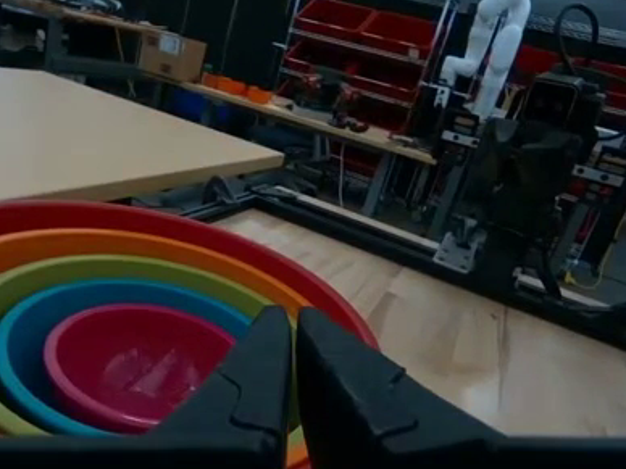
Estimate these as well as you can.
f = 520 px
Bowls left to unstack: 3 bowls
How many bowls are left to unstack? There are 3 bowls left to unstack.
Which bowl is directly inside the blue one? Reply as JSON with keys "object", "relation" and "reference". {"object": "pink bowl", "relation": "in", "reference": "blue bowl"}
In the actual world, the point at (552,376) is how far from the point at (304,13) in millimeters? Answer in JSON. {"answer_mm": 3631}
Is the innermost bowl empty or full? It looks empty.
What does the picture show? A gripper's dark fingers are over a stack of colourful nested bowls on a wooden surface, with a workshop full of shelves and equipment behind.
